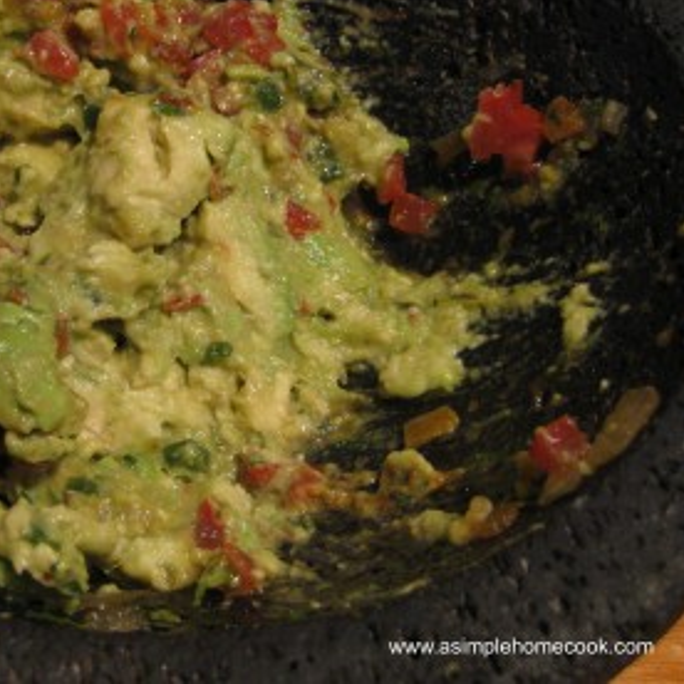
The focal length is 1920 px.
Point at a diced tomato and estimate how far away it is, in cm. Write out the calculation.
Position in the image: (506, 127)
Endpoints: (496, 85), (516, 172)
Span in pixels = sqrt((516 - 496)^2 + (172 - 85)^2) = 89 px
Actual span ≈ 1.5 cm
Depth = focal length * actual span / span in pixels = 1920 * 1.5 / 89 = 32.4 cm
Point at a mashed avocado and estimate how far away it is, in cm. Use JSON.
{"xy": [102, 263], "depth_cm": 29.0}
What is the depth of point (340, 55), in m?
0.338
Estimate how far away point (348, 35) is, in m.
0.337
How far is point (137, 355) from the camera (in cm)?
29.6
